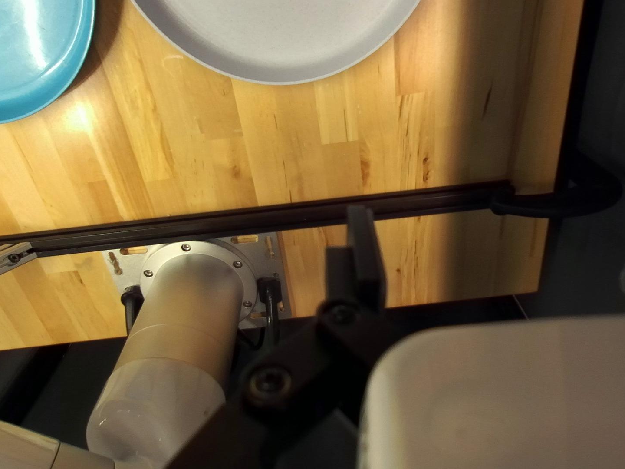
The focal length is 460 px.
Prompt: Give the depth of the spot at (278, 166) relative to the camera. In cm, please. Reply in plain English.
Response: It's about 44.5 centimetres away.

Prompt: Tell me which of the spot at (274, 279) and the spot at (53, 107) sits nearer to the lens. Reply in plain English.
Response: Looks like the spot at (53, 107).

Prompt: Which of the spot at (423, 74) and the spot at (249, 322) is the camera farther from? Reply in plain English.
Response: The spot at (249, 322) is farther.

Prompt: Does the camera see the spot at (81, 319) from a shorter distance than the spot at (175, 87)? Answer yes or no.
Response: no

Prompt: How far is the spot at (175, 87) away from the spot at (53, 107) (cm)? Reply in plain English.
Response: Looks like 11.3 centimetres.

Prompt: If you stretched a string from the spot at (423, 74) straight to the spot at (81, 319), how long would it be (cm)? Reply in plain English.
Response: About 46.2 centimetres, straight-line.

